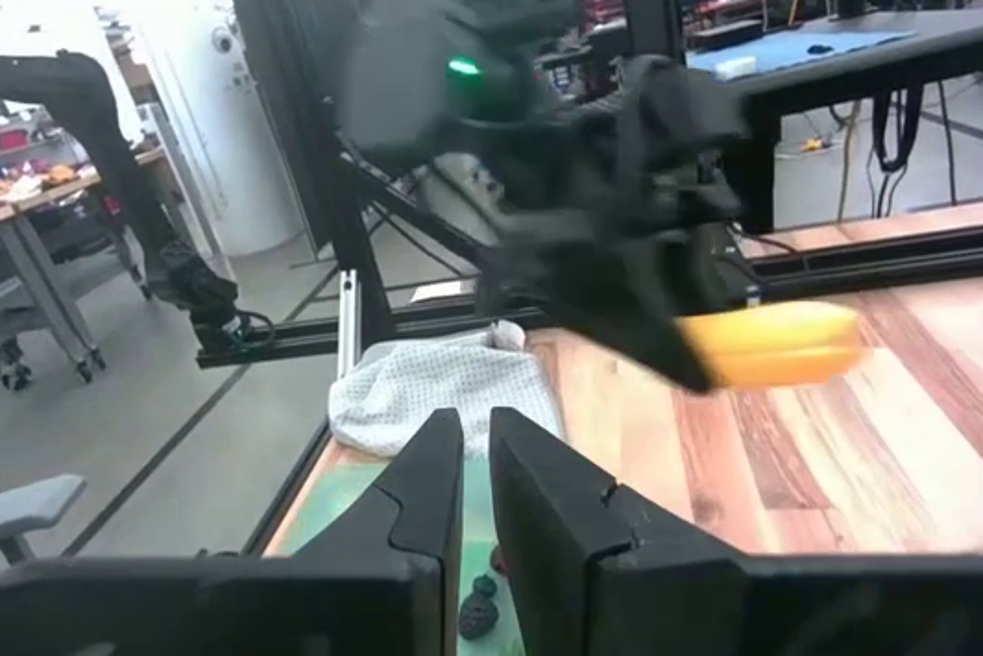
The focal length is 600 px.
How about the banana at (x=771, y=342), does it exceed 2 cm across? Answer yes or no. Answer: yes
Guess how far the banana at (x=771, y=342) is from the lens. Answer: The banana at (x=771, y=342) lies at roughly 26.0 cm from the camera.
